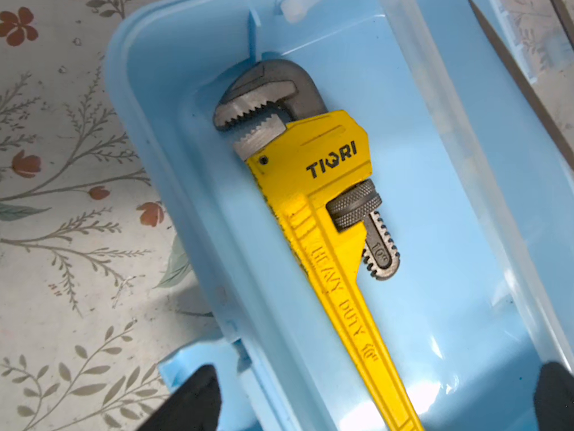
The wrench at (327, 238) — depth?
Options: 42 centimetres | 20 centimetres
20 centimetres
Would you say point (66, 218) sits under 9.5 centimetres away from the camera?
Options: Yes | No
No
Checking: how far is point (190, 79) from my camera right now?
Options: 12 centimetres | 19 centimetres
19 centimetres
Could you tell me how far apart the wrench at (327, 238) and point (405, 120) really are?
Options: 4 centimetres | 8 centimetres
8 centimetres
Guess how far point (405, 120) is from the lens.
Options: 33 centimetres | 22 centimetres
22 centimetres
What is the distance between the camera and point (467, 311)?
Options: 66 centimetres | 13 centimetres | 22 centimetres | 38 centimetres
22 centimetres
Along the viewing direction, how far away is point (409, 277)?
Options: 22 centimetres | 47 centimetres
22 centimetres
